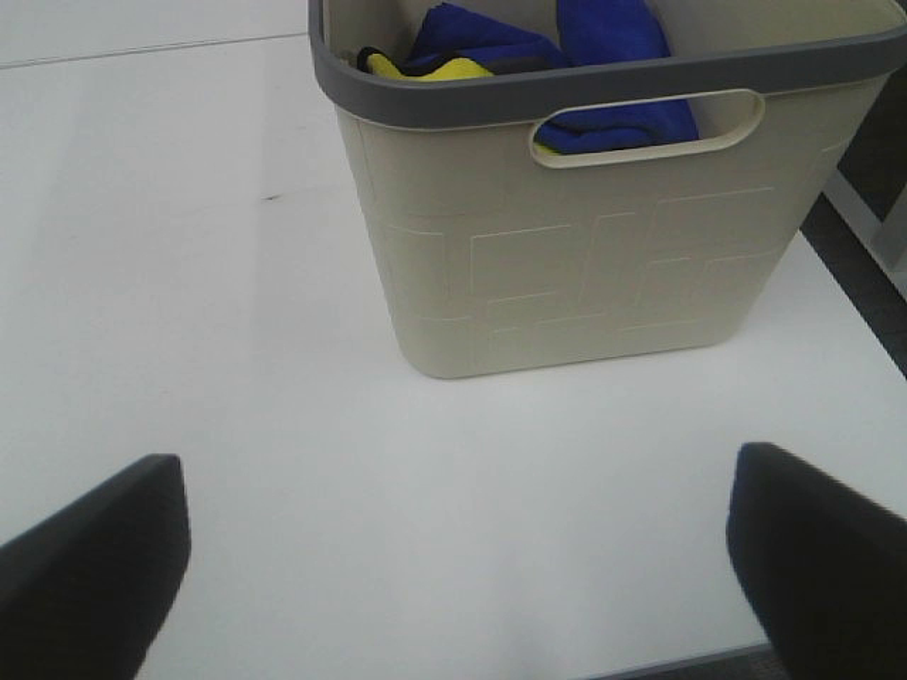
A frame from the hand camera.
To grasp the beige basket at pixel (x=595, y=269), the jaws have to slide right.
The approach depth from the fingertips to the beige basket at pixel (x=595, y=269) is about 24 centimetres.
